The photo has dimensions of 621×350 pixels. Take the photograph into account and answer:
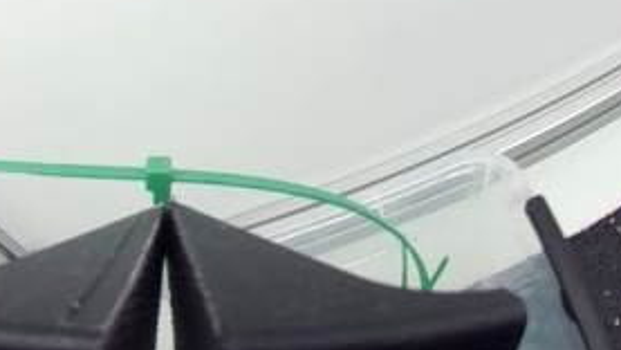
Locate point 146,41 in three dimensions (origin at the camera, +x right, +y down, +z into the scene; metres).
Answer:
(-0.101, -0.083, 0.296)

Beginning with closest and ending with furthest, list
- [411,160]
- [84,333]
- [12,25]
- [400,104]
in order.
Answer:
[84,333], [12,25], [400,104], [411,160]

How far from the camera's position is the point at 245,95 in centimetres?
34.8

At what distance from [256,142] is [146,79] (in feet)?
0.337

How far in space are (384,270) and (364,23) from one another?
0.652 feet

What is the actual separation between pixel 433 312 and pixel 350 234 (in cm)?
38.5

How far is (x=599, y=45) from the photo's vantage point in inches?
16.32

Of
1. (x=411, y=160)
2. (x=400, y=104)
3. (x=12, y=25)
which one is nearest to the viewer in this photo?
(x=12, y=25)

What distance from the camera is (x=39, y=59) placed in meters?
0.284

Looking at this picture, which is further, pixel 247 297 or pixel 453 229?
pixel 453 229

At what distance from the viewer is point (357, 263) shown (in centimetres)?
42.7

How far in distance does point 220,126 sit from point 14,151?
15.9 cm

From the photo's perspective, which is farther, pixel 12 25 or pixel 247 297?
pixel 12 25

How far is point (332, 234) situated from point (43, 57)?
0.870 feet

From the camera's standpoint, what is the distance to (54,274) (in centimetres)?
5.5

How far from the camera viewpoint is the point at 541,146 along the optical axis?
0.421 meters

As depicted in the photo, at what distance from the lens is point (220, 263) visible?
68mm

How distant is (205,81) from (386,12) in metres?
0.132

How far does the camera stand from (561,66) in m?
0.417

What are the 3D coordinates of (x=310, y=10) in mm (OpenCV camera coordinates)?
(2, -103, 310)

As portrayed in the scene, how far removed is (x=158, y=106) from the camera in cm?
33.8

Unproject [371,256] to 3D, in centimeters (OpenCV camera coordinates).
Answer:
(5.3, 6.9, 42.6)

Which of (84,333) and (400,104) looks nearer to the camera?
(84,333)
